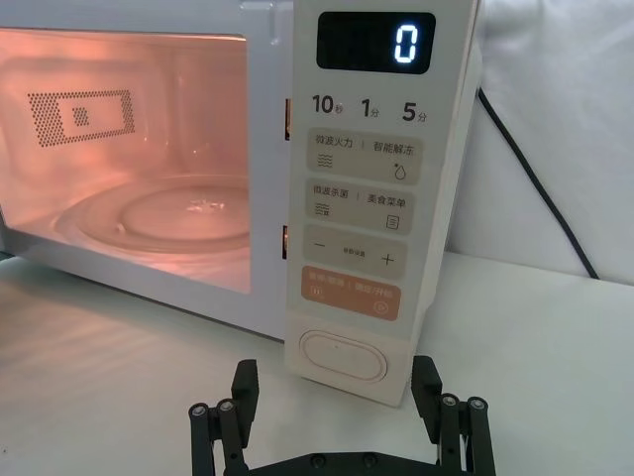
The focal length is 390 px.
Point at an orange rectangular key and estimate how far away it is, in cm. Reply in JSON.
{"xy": [349, 296], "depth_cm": 22.6}
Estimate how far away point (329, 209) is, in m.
0.21
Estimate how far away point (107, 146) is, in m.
0.44
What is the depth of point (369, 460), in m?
0.12
